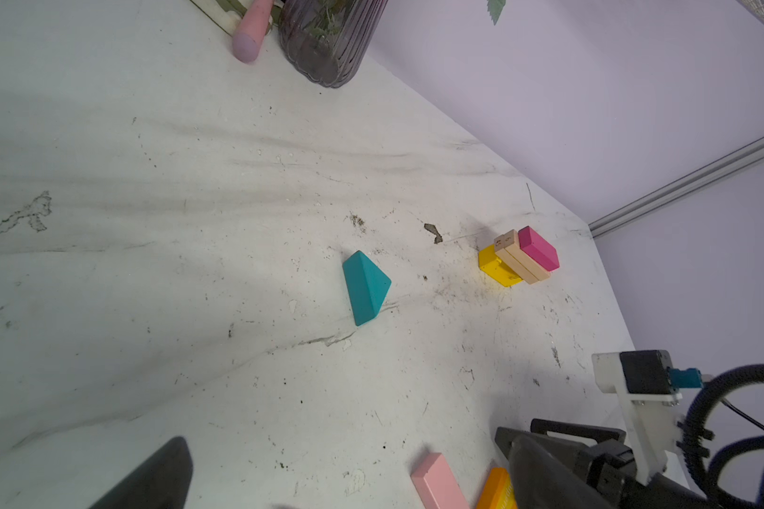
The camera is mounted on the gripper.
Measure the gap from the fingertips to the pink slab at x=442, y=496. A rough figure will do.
That's about 20 centimeters.
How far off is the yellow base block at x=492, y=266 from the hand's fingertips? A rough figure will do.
Around 39 centimeters, I'd say.
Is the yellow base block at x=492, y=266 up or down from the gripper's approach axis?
Move down.
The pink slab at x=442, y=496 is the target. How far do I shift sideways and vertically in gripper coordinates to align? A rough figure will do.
It's 7 centimeters right and 17 centimeters down in the gripper's frame.
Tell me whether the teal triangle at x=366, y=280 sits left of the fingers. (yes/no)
No.
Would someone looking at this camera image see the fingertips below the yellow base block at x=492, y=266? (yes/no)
Yes.
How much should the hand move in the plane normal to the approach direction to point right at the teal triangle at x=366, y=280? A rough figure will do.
Go 1 centimeter right and 4 centimeters down.
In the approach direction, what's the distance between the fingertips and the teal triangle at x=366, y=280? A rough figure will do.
18 centimeters forward.
